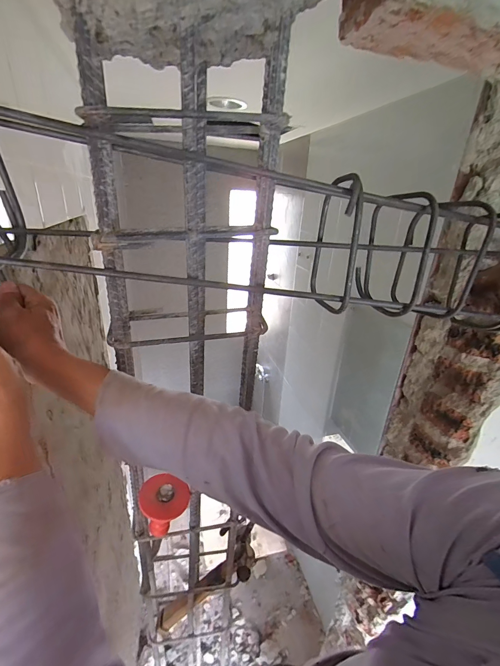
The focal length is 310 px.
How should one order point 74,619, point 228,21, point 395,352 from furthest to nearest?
point 395,352 → point 228,21 → point 74,619

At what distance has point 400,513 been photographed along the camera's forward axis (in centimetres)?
21.3

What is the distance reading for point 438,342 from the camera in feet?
1.931

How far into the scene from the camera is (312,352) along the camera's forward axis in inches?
73.17

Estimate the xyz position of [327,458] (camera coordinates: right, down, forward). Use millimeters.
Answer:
(67, 109, 269)

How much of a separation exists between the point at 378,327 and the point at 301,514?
1102 millimetres

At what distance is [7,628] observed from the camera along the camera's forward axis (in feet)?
0.716

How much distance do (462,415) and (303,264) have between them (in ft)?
4.321

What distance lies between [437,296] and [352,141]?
983 mm

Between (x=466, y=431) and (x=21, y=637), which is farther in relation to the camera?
(x=466, y=431)

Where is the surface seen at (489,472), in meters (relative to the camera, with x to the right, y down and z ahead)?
(0.169, 0.098, 0.219)

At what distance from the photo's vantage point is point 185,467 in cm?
31.2

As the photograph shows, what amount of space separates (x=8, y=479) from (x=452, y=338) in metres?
0.653

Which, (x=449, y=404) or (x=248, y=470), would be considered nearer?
(x=248, y=470)

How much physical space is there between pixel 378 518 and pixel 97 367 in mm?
300

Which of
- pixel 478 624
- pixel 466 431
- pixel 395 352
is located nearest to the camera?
pixel 478 624

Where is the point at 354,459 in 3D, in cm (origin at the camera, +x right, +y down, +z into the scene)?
(9.0, 11.0, 26.9)

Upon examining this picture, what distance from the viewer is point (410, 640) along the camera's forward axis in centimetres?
19.7

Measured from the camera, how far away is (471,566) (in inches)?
7.06

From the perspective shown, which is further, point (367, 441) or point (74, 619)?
point (367, 441)

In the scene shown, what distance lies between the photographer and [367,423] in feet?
4.334

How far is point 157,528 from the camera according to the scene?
51.5cm

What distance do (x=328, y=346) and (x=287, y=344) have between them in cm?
37.3
